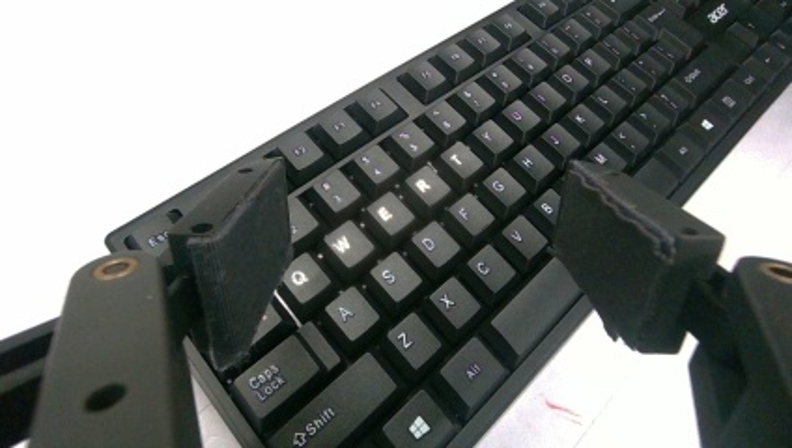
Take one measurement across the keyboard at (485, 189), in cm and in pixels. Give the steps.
True size ≈ 13.1 cm
Opposite edges: (410, 60), (569, 333)
Size in the image = √((569 − 410)² + (333 − 60)²) = 316 px
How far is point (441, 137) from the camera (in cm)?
16.5
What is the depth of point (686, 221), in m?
0.079
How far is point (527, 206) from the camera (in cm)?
16.0
